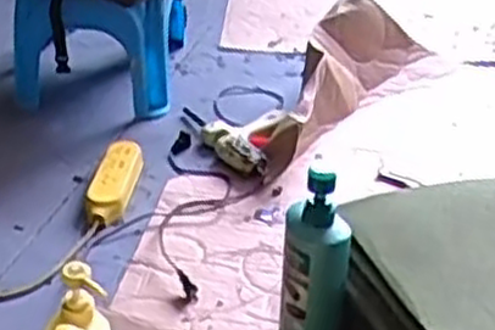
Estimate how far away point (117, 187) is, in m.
1.407
